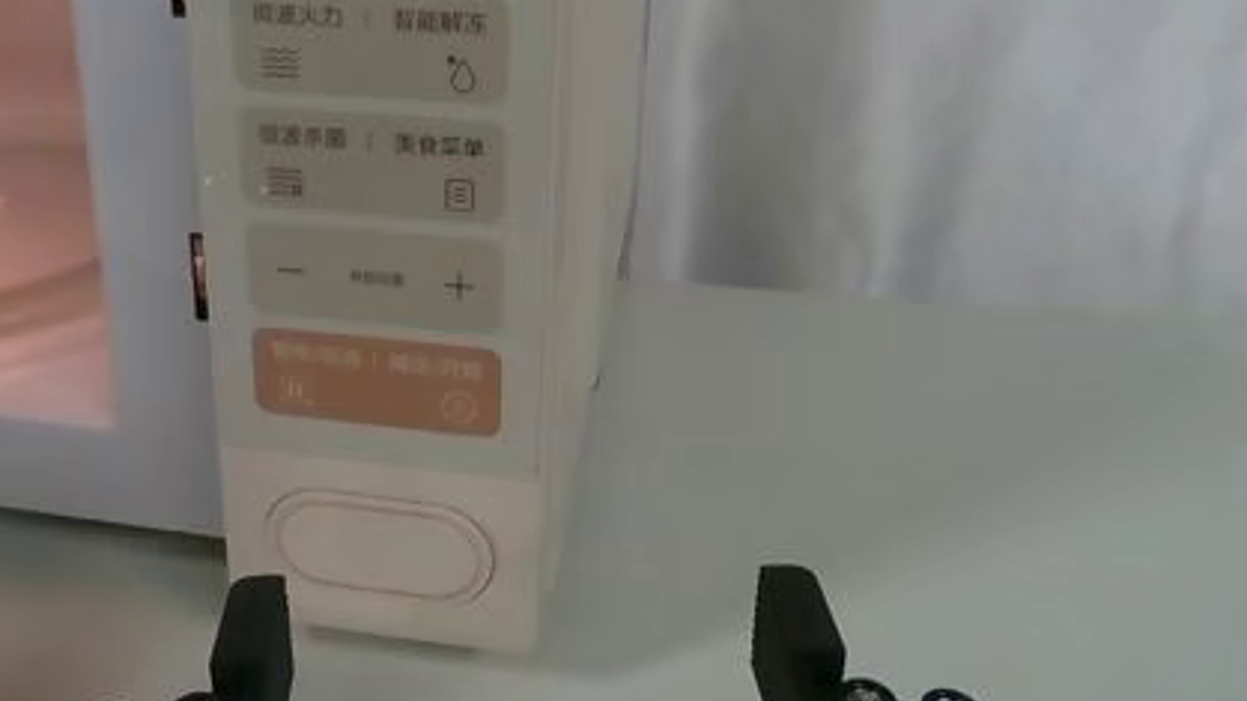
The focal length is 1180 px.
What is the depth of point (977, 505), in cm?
38.1
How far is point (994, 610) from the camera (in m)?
0.336
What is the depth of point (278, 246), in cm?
26.4
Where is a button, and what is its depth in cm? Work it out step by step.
Pixel: (338, 538)
Opposite edges: (270, 530), (492, 560)
Size in the image = √((492 - 270)² + (560 - 530)²) = 224 px
Physical size ≈ 5.6 cm
Distance from the camera = focal length · physical size / size in the image = 1180 · 5.6 / 224 = 29.5 cm
